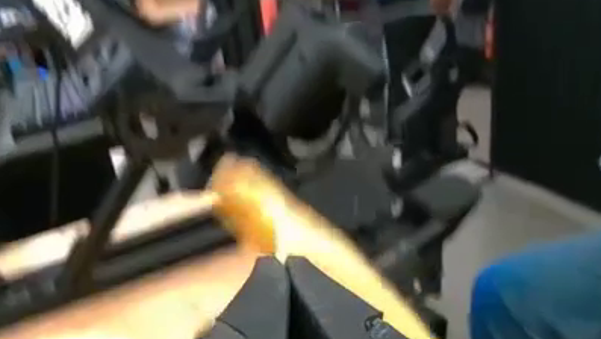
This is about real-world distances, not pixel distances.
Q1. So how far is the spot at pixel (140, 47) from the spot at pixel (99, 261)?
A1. 254 mm.

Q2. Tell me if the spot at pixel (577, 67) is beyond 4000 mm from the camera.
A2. Nope.

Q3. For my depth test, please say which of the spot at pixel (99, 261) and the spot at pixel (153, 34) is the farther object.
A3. The spot at pixel (99, 261).

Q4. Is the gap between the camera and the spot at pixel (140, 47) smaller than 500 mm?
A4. Yep.

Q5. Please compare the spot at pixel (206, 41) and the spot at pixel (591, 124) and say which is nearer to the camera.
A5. The spot at pixel (206, 41).

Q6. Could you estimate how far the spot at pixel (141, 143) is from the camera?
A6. 293 mm.

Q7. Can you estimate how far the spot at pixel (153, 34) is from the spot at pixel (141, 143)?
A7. 70 mm.

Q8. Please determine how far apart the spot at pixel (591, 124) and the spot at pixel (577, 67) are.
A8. 208 mm.

